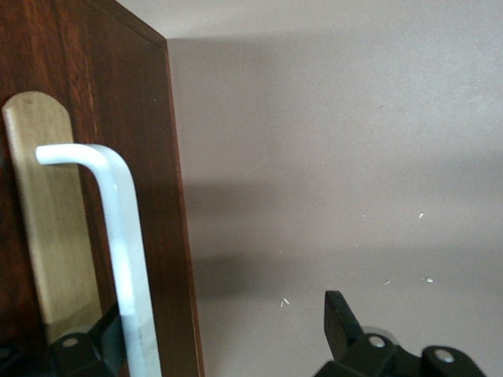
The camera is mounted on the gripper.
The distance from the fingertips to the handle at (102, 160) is 4.0 in.
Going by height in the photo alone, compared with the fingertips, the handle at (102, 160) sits higher.
